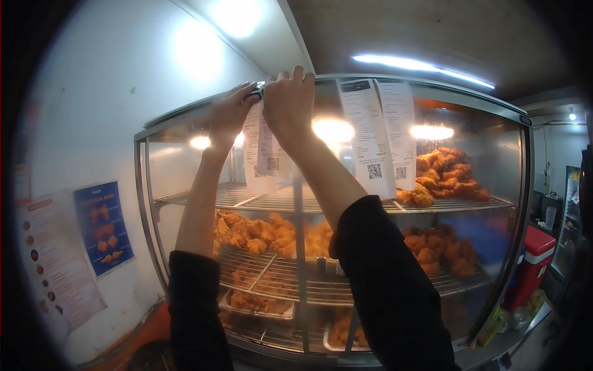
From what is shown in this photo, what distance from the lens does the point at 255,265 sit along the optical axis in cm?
69.7

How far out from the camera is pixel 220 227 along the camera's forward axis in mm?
699

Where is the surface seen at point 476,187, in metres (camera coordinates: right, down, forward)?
(0.462, -0.016, 0.360)

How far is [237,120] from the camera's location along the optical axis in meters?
0.26

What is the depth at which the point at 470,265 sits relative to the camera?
1.192ft

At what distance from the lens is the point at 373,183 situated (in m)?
0.26

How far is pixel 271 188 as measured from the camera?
1.075 feet

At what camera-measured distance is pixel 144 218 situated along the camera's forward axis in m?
0.46

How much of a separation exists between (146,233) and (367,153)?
0.68m

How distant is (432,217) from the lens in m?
0.83

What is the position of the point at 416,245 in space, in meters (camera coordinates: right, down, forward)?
(0.354, 0.169, 0.521)

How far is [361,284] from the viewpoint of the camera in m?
0.17

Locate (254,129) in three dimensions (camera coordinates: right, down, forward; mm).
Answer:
(-89, -109, 305)
